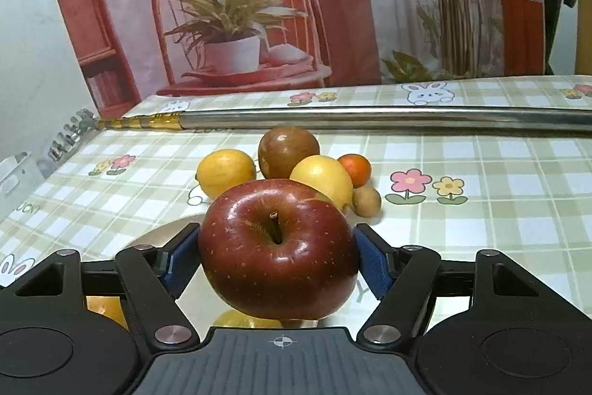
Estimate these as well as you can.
The distance from the lemon near [222, 170] to the brown fruit near [283, 146] is 0.065 meters.
From the image, the width of the red apple near [277, 247] is estimated at 0.055 meters.
Of the lemon near [222, 170] and the red apple near [277, 247], the shallower in depth is the red apple.
